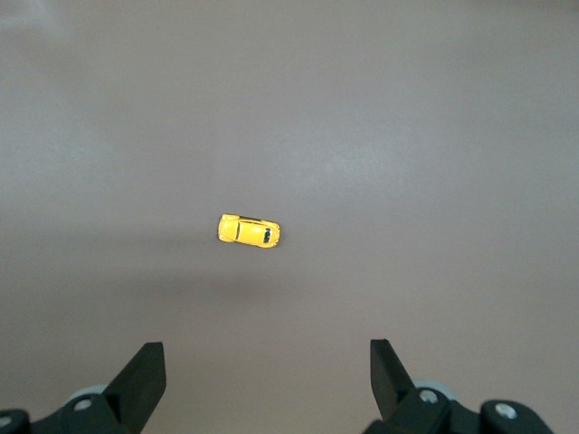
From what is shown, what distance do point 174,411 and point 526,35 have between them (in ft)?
3.001

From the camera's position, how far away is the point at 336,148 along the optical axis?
60.9cm

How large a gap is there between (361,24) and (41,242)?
67.8cm

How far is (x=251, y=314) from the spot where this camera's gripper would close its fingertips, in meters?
0.483

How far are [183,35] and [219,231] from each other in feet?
1.121

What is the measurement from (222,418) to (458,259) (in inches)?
20.43

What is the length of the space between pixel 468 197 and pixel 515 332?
26.4 cm

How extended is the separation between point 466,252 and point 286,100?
416 mm

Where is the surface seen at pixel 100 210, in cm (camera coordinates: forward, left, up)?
(61.5, 33.7, 1.5)

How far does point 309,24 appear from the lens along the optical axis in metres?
0.594

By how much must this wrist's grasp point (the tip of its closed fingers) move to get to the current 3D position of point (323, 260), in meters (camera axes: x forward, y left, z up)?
(0.460, -0.067, -0.016)

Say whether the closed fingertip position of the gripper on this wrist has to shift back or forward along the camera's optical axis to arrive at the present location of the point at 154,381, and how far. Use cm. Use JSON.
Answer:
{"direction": "back", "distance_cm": 2.4}

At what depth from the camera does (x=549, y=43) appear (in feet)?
1.956

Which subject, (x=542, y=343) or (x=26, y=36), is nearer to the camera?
(x=26, y=36)

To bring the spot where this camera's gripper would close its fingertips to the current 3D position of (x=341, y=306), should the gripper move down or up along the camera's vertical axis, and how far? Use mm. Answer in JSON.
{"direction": "down", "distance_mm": 99}

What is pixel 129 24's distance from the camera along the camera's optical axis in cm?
59.3

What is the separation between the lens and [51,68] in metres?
0.598

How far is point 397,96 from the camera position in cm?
60.3

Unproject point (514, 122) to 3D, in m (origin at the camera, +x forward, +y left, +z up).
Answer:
(0.606, -0.389, 0.168)

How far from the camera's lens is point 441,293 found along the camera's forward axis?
627 millimetres

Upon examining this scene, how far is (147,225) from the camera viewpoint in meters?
0.617

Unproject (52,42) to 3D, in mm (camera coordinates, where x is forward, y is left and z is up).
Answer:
(595, 409, 303)

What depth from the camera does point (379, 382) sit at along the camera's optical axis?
13.6 cm
